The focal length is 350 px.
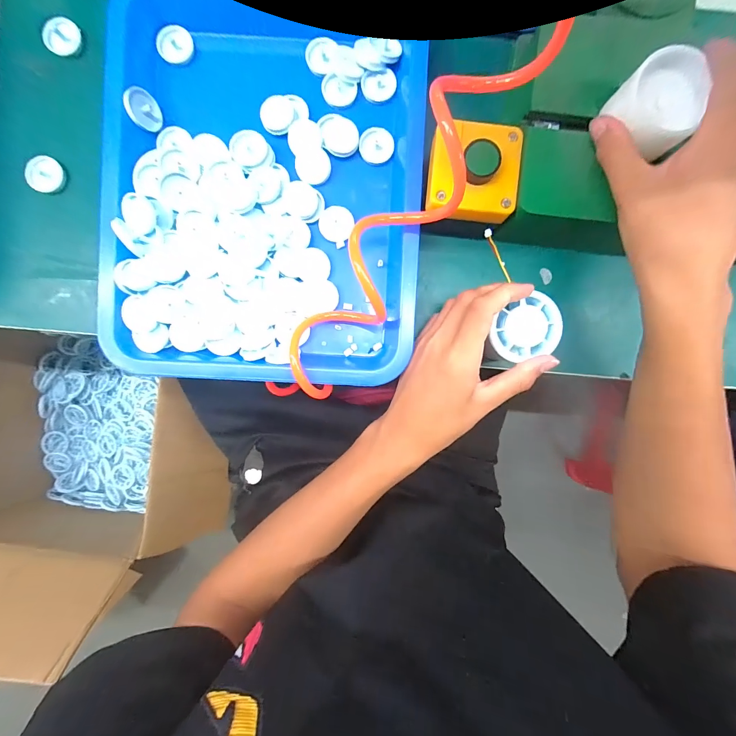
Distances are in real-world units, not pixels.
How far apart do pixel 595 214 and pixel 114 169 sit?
1.264 feet

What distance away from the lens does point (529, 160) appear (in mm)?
270

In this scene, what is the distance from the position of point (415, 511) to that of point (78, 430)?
0.894m

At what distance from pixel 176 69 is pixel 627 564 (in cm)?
60.2

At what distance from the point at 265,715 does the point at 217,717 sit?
0.082ft

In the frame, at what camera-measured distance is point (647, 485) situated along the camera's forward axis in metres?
0.275

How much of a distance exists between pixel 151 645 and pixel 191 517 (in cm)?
50.4

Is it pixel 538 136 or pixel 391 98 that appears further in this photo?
pixel 391 98

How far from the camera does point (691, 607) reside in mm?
216

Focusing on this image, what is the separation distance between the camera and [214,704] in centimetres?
19.4

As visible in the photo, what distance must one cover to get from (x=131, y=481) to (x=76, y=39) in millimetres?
818

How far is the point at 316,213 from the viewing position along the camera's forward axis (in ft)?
1.030

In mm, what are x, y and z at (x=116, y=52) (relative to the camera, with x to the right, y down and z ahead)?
(-211, -265, 291)

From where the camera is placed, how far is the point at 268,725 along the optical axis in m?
0.190

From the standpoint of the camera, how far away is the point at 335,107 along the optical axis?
319 mm

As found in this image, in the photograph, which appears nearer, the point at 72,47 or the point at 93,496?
the point at 72,47

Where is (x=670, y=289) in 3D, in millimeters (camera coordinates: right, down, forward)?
(196, -51, 226)

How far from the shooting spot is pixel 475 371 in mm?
255

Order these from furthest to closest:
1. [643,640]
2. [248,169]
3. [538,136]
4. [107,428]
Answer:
[107,428] → [248,169] → [538,136] → [643,640]

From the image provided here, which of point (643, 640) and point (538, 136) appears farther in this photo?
point (538, 136)

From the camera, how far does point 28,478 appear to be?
836 mm

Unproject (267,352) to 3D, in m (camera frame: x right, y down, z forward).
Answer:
(-0.088, -0.013, 0.302)

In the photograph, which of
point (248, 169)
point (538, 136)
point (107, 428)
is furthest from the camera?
point (107, 428)
